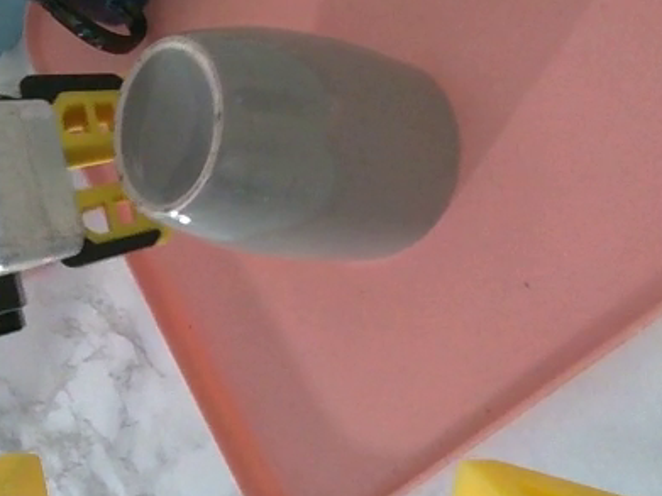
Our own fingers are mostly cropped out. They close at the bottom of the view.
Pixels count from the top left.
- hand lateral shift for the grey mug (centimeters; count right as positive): 1.3
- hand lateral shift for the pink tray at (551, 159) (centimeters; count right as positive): 9.7
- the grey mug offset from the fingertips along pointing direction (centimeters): 11.6
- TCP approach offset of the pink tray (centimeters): 13.7
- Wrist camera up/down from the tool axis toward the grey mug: up
